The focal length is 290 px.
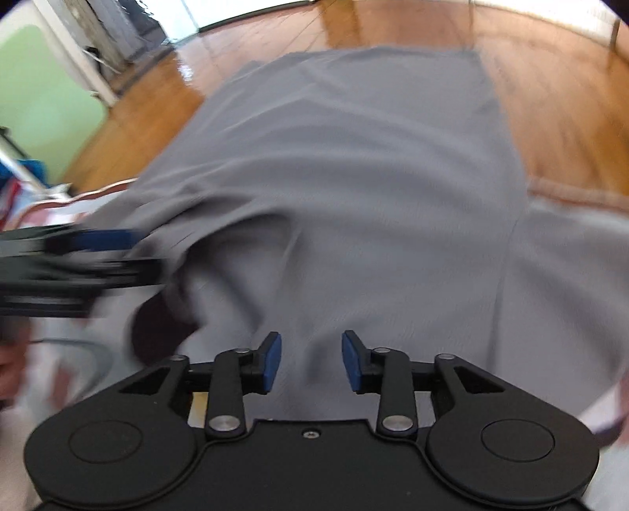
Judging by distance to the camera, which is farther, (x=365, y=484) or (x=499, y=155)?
(x=499, y=155)

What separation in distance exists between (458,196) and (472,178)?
0.096 ft

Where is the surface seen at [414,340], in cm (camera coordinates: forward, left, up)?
(17.7, -6.9, -4.3)

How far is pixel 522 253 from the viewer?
0.597ft

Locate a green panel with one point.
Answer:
(47,98)

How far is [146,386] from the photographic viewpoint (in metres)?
0.08

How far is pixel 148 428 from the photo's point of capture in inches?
1.97

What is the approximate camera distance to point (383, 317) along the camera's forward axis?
18.8 centimetres

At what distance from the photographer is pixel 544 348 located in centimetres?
14.6

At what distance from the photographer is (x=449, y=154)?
243 mm

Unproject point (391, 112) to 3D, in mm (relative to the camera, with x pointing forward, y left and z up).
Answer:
(298, -99, 191)

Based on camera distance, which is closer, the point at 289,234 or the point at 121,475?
the point at 121,475

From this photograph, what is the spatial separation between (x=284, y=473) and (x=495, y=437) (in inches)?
1.73

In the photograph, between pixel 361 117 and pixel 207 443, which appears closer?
pixel 207 443

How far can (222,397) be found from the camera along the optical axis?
0.07m

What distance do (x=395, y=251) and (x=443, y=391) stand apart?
0.15m

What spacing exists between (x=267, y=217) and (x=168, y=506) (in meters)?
0.21

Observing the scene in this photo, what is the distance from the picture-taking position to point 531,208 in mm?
197
